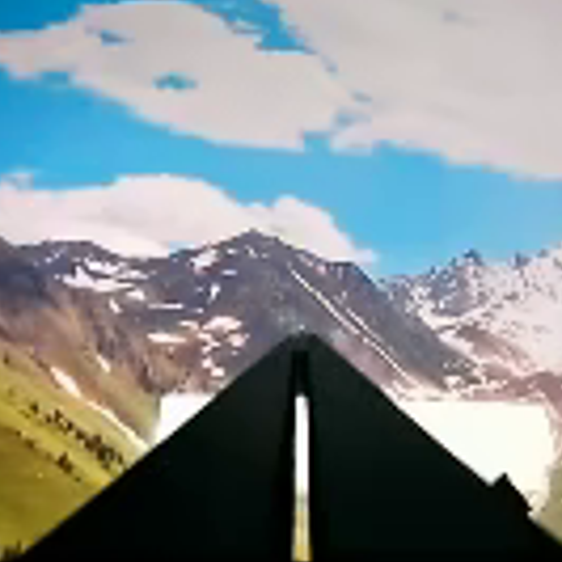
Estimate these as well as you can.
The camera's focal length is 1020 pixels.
The range from the camera to the surface at (386, 242) is 690 mm.
Given the surface at (99, 27) and the surface at (78, 264), the farther one from the lens is the surface at (99, 27).
The surface at (86, 483) has a depth from the camera of 562 mm.
The z-distance from the camera to the surface at (323, 293) is 659 mm.
The depth at the surface at (458, 200) is 724 mm.
